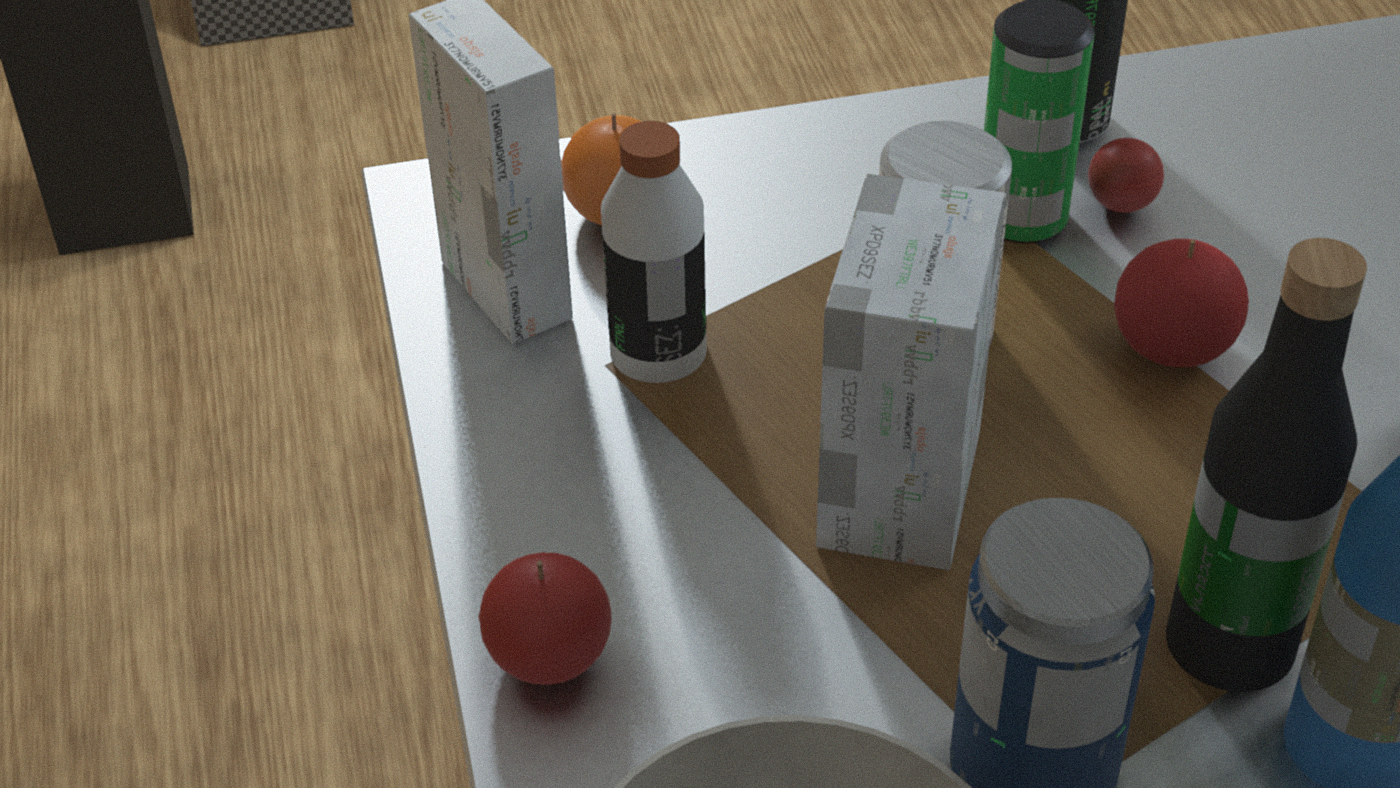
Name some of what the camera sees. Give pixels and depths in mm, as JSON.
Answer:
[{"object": "jar", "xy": [1052, 648], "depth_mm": 802}, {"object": "bottle", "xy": [654, 259], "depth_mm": 1035}]

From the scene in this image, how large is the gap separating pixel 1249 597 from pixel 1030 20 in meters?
0.356

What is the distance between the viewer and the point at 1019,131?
1.116m

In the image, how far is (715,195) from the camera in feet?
3.968

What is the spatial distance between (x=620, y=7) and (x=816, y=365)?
171.7cm

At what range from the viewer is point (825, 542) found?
39.52 inches

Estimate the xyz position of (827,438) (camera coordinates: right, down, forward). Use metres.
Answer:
(0.059, 0.021, 0.954)

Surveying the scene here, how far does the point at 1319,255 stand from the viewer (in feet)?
2.642

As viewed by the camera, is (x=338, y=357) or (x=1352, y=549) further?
(x=338, y=357)

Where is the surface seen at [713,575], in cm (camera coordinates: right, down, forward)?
(0.7, 8.8, 99.7)

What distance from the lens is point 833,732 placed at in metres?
0.867

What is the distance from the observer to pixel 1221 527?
0.881 m

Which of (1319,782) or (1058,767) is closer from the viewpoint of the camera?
(1058,767)

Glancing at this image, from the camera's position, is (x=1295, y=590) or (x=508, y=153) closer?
(x=1295, y=590)

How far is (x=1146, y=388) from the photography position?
108.6cm

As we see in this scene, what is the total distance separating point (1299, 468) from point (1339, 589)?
0.052 m

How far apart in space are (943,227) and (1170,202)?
12.17 inches

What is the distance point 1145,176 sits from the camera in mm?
1163
